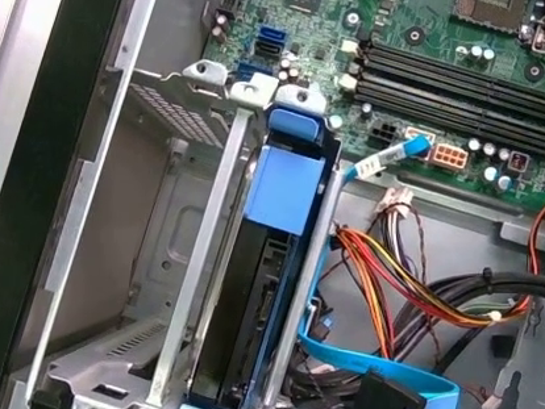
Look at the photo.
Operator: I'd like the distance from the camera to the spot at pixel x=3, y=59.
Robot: The depth of the spot at pixel x=3, y=59 is 0.356 meters.
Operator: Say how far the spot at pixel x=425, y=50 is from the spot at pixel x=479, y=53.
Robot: A string stretched from the spot at pixel x=425, y=50 to the spot at pixel x=479, y=53 would measure 0.031 meters.
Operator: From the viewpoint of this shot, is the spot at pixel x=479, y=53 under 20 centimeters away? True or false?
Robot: false
